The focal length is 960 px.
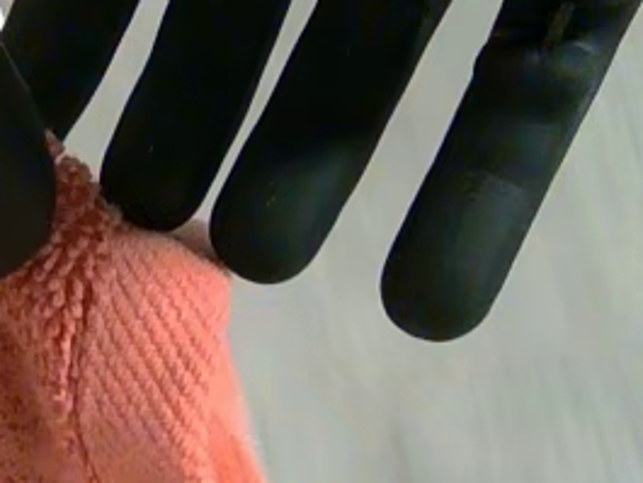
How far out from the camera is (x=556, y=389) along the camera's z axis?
56.5 centimetres

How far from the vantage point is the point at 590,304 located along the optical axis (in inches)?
22.49

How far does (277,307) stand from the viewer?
1.966ft

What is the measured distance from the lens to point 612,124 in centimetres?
58.9

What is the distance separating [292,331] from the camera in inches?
23.39

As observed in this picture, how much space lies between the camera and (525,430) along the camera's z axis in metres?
0.563

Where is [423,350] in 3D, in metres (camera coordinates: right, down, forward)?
(0.058, 0.065, 0.579)

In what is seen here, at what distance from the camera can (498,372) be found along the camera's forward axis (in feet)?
1.874

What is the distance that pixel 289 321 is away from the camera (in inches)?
23.46

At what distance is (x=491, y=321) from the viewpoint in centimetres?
57.8
